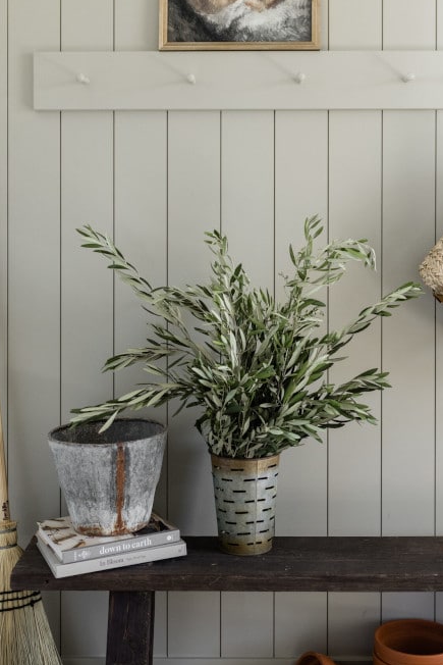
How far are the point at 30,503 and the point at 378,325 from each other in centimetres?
90

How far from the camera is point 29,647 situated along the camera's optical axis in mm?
1656

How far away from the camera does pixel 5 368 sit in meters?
1.76

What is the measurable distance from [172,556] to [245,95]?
100 centimetres

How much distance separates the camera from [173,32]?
5.50 feet

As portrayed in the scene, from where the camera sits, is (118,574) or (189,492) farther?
(189,492)

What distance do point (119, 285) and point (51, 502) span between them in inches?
20.7

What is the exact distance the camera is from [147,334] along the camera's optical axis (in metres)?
1.73

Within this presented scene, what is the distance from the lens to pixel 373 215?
1697mm

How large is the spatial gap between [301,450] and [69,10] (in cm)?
113

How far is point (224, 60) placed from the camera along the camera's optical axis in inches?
65.7

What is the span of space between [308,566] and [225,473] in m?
0.24

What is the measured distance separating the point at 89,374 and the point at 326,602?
0.76 meters

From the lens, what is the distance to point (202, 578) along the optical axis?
1.44 meters

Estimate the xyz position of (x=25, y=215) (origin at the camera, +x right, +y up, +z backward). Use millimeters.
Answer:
(-446, 267, -1736)

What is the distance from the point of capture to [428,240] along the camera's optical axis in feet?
5.56

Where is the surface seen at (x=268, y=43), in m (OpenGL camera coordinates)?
(0.10, 0.64, -1.66)

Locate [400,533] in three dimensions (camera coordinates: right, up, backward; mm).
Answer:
(415, -465, -1736)

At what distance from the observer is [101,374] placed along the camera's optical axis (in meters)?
1.75

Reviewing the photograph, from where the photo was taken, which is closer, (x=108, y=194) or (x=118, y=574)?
(x=118, y=574)
